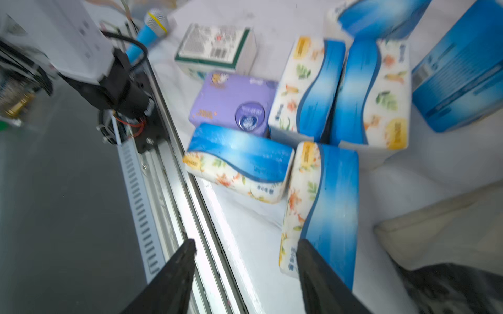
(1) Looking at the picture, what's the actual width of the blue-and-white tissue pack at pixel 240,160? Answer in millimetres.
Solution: approx. 69mm
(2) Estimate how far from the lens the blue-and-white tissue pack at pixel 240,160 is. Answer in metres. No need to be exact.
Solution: approx. 0.22m
